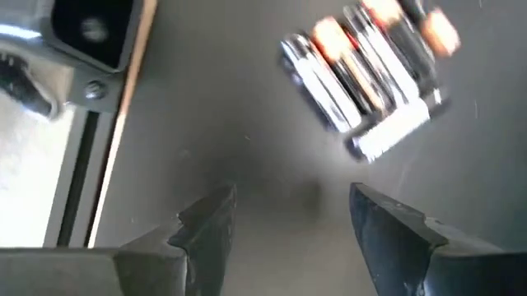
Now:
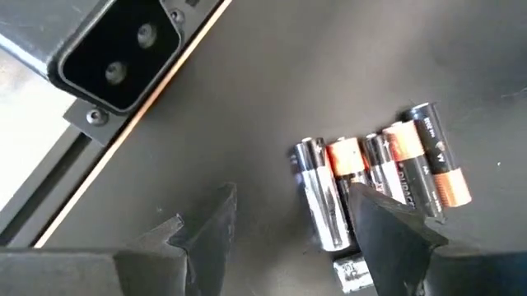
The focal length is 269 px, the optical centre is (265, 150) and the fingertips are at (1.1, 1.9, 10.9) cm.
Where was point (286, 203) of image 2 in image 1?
[299, 117]
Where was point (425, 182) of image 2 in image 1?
[415, 42]
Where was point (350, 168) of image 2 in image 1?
[340, 50]
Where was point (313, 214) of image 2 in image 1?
[321, 106]
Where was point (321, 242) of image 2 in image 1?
[336, 128]
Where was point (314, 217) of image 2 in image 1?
[324, 109]
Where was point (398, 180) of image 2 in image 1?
[389, 46]
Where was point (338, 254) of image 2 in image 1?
[353, 133]
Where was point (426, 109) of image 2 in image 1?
out of view
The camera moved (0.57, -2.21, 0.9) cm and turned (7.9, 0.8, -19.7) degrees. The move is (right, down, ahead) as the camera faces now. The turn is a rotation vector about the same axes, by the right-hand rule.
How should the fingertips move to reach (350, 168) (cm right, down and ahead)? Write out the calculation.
Match in image 1: (340, 50)
Lens distortion: small
Without the rotation = (340, 50) rotated by (-7.9, -0.8, 19.7) degrees = (356, 119)
Parallax in y = 119 - 168 = -49 px
Pixels from centre = 119 - 150 = -31 px
Depth = (focal length · move down - pixels from centre · move ahead) / parallax = (269 · (-2.21) - (-31) · 0.9) / (-49) = (-594.49 - (-27.9)) / (-49) = -566.59 / (-49) = 11.6 cm
Right of the camera = (x - centre x) · depth / focal length = (350 - 265) · 11.6 / 269 = 3.7 cm
Down from the camera = (y - centre y) · depth / focal length = (168 - 150) · 11.6 / 269 = 0.8 cm
From the fingertips = (right, down, depth) - fingertips = (3.7, 0.8, 11.6) - (1.1, 1.9, 10.9) = (2.6, -1.1, 0.7) cm
If I closed now, would that point be between the fingertips? maybe
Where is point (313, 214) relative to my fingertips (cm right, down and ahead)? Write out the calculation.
Match in image 1: (321, 106)
Lens distortion: small
Without the rotation = (321, 106) rotated by (-7.9, -0.8, 19.7) degrees = (322, 163)
Parallax in y = 163 - 214 = -51 px
Pixels from centre = 163 - 150 = 13 px
Depth = (focal length · move down - pixels from centre · move ahead) / parallax = (269 · (-2.21) - 13 · 0.9) / (-51) = (-594.49 - 11.7) / (-51) = -606.19 / (-51) = 11.9 cm
Right of the camera = (x - centre x) · depth / focal length = (313 - 265) · 11.9 / 269 = 2.1 cm
Down from the camera = (y - centre y) · depth / focal length = (214 - 150) · 11.9 / 269 = 2.8 cm
From the fingertips = (right, down, depth) - fingertips = (2.1, 2.8, 11.9) - (1.1, 1.9, 10.9) = (1.0, 0.9, 1.0) cm
If I closed now, would that point be between the fingertips? maybe
